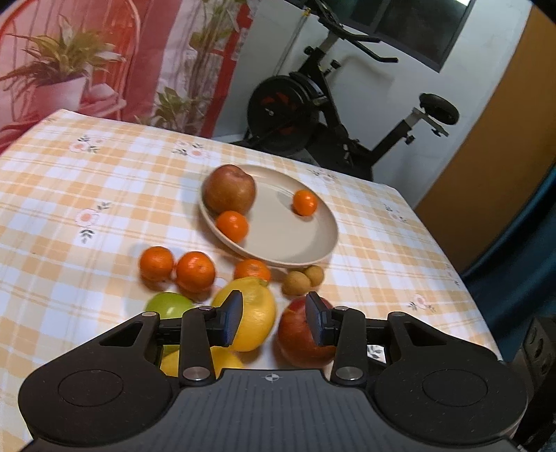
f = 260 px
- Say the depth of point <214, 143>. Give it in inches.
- 18.8 inches
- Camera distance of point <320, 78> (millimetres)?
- 1140 millimetres
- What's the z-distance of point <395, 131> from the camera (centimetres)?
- 103.4 centimetres
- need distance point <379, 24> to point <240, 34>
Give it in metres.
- 1.029 metres
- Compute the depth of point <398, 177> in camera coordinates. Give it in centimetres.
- 136.8 centimetres
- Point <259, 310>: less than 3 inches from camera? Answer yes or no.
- no
